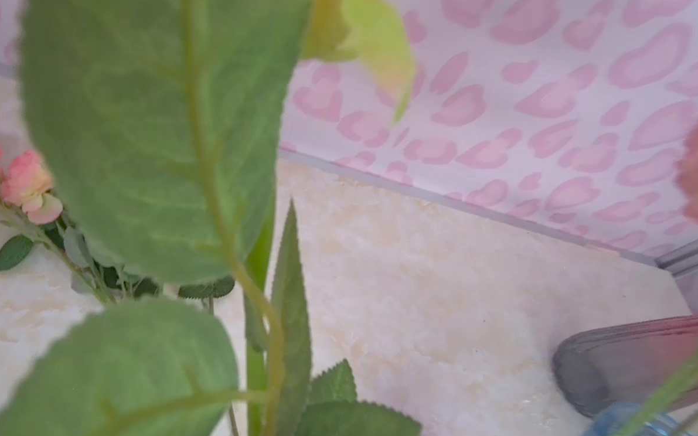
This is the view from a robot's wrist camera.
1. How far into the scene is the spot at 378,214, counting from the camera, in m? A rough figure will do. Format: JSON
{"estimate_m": 0.57}
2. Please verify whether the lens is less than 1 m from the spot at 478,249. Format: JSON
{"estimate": true}
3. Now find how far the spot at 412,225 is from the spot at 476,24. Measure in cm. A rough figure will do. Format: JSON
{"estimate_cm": 24}
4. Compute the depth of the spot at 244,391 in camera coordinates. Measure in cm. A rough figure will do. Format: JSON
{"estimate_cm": 9}
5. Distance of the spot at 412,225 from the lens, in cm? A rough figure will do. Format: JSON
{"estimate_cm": 59}
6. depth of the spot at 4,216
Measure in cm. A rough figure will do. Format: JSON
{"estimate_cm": 30}
